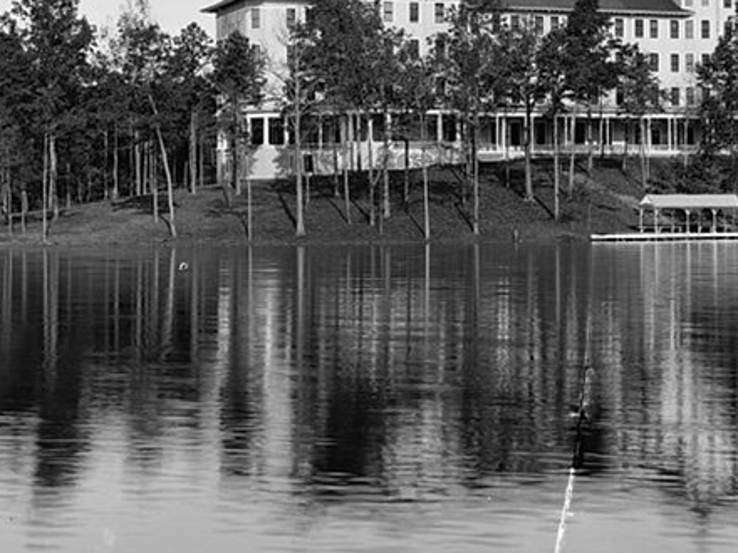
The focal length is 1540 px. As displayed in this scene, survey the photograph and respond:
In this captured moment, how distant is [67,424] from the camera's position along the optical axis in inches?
850

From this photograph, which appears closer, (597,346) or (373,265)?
(597,346)

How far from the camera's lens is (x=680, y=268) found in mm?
62871

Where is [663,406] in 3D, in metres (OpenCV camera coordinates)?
(4.38, 1.93, 22.96)

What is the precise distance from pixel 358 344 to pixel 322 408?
918cm

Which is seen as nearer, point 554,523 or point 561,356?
point 554,523

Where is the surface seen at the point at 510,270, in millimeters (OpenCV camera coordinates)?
(5715, -237, 61990)

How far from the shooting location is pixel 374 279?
5557 cm

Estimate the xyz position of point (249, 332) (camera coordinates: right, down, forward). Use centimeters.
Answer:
(-273, 128, 3510)

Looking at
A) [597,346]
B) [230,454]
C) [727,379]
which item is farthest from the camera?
[597,346]

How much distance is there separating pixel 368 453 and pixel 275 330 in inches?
648

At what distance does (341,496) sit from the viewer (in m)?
16.6

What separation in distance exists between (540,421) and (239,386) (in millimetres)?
6035

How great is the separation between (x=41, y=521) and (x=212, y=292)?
1337 inches

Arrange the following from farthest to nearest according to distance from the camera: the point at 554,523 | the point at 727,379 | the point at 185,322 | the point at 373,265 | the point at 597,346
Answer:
the point at 373,265
the point at 185,322
the point at 597,346
the point at 727,379
the point at 554,523

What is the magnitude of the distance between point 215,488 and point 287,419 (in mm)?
4793

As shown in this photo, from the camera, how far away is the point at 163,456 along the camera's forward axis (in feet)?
62.4

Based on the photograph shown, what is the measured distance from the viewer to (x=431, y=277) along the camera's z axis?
56.7 m

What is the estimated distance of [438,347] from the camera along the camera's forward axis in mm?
31459

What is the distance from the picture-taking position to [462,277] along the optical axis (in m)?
56.9

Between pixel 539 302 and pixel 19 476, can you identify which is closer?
pixel 19 476

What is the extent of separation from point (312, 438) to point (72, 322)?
19194 millimetres

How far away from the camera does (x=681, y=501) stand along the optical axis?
1622 centimetres
